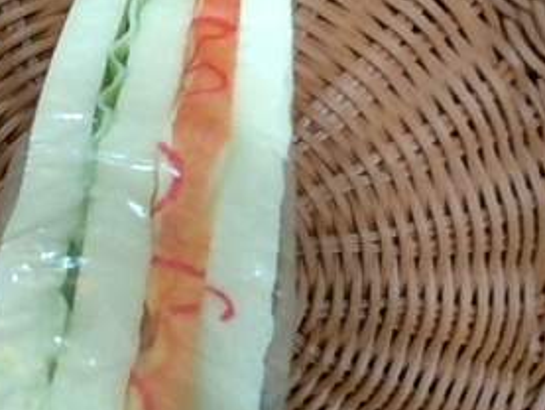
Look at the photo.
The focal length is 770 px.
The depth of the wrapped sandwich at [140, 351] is 123 millimeters.
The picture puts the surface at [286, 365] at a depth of 135 millimeters.
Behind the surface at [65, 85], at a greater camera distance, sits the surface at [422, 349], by 75 millimeters.
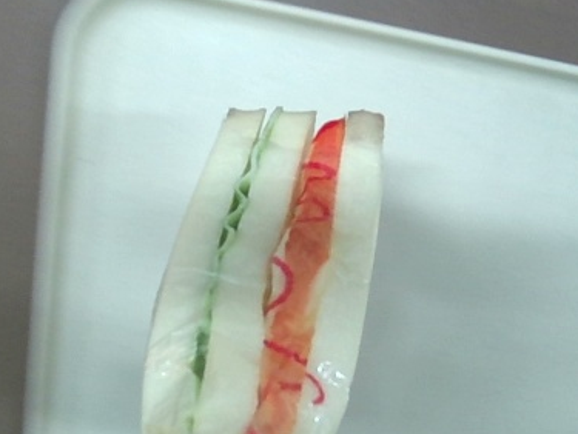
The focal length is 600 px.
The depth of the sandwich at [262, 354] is 132 millimeters.
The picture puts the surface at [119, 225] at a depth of 271 millimeters.
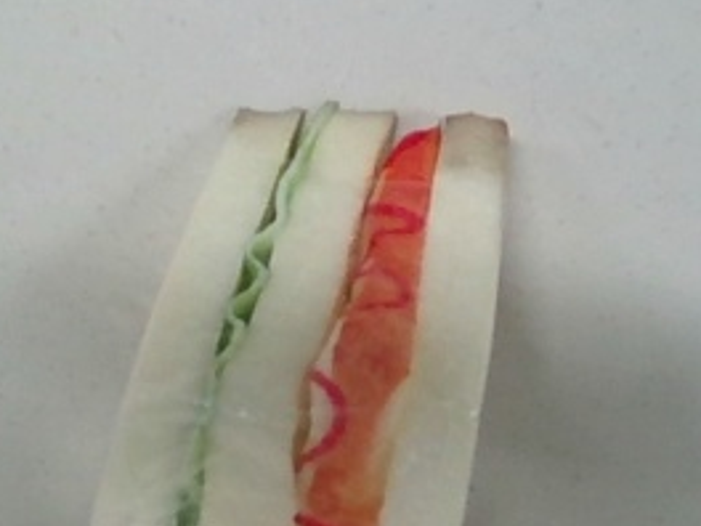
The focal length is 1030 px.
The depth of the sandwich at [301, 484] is 125 millimeters.
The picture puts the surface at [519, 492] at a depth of 196 millimeters.
